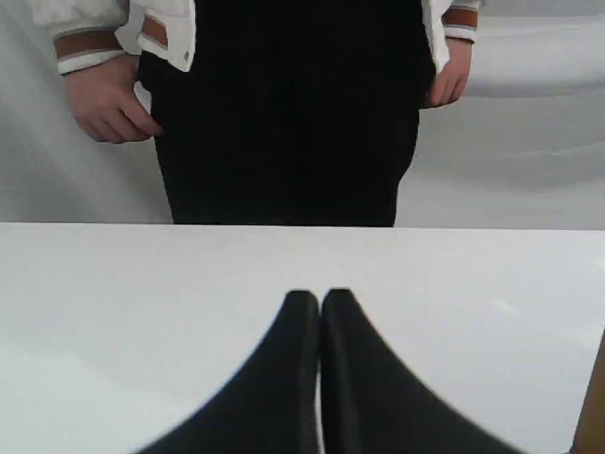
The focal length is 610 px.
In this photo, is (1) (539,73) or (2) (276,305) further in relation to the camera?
(1) (539,73)

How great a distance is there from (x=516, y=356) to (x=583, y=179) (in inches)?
36.24

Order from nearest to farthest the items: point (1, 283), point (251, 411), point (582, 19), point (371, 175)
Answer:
point (251, 411)
point (1, 283)
point (371, 175)
point (582, 19)

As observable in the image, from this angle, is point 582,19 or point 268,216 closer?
point 268,216

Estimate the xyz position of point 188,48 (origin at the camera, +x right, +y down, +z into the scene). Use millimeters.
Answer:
(-119, -186, 627)

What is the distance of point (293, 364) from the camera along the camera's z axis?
0.286 feet

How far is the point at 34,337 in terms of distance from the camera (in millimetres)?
511

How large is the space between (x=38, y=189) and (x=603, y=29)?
1103 mm

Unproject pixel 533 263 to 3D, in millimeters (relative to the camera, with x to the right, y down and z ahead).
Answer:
(235, 37, 622)

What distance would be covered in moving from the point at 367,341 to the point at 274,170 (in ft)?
2.172

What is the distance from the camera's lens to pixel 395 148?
0.781 metres

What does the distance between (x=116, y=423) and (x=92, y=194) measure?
2.699 ft

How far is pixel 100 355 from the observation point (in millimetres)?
490

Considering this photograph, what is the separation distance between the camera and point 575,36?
1121 mm

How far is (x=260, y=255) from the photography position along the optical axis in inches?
25.13

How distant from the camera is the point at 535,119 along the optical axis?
3.950ft

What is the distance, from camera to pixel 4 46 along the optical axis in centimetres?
102.4

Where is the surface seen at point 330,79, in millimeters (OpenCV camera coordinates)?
(33, -172, 697)

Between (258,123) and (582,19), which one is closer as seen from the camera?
(258,123)

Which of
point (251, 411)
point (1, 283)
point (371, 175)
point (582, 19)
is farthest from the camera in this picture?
point (582, 19)

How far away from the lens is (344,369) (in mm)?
87

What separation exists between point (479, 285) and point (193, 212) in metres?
0.396

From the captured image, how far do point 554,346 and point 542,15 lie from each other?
0.806m
